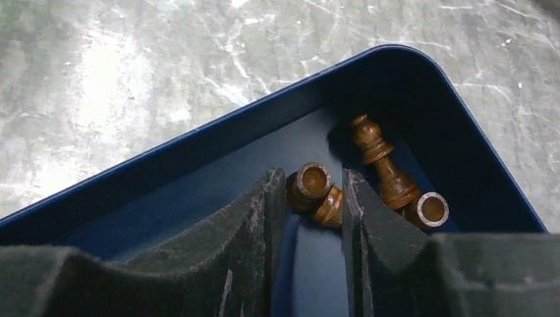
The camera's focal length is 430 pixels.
[request] Estimate the real-world distance between the point at (163, 252) and the point at (296, 148).
[reply] about 0.116 m
[request] Estimate the real-world distance between the point at (401, 51) and the point at (234, 2).
[reply] about 0.099 m
[request] Estimate the real-world distance between the point at (245, 161) and the point at (261, 1).
[reply] about 0.083 m
